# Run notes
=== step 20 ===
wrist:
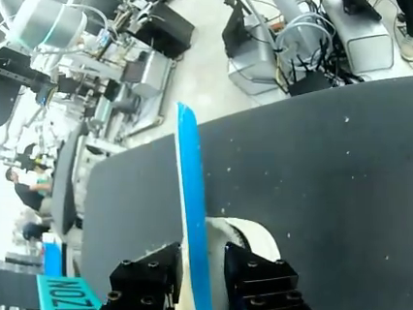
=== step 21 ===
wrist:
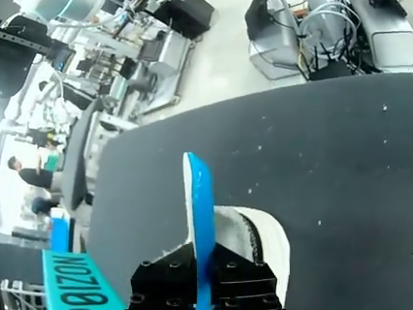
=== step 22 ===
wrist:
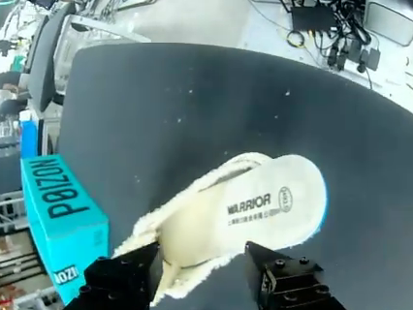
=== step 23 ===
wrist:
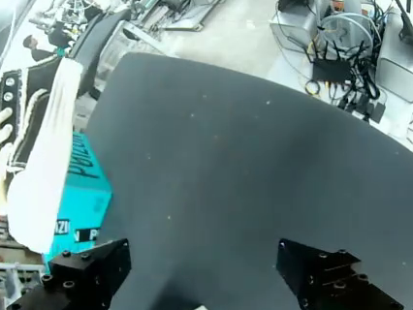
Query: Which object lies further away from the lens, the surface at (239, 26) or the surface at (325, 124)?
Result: Looks like the surface at (239, 26).
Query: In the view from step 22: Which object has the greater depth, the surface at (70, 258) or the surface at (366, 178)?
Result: My answer is the surface at (70, 258).
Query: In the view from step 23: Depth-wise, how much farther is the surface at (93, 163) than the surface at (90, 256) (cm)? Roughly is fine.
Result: Around 49 centimeters deeper.
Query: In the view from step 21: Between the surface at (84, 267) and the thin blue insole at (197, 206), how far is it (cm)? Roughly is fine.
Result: 52 centimeters
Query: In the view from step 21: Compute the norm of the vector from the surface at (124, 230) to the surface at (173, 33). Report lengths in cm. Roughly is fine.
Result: 192 centimeters
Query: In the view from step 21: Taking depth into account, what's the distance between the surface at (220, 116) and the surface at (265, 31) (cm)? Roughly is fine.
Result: Around 82 centimeters.
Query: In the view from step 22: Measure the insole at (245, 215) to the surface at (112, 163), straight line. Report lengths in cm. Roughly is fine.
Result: Roughly 31 centimeters.
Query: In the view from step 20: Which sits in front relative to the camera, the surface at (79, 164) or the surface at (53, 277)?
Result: The closer one is the surface at (53, 277).
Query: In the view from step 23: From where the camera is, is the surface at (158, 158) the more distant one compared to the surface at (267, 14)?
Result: No.
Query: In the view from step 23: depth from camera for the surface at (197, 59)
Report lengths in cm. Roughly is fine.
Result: Somewhere near 155 centimeters.
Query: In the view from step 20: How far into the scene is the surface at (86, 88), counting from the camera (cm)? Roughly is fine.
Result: Close to 310 centimeters.
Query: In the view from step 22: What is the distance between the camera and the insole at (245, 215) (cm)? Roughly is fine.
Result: Somewhere near 16 centimeters.
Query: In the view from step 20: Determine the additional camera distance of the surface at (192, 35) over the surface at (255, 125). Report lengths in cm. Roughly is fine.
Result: 178 centimeters behind.
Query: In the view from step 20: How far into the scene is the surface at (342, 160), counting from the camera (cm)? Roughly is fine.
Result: I'd estimate 14 centimeters.
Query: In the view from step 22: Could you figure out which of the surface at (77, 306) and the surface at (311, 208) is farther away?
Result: Farther: the surface at (311, 208)
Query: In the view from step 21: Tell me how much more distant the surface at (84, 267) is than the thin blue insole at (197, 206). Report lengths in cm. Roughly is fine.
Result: Close to 31 centimeters.
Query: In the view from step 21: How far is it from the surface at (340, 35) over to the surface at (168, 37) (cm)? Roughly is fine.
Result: I'd say 153 centimeters.
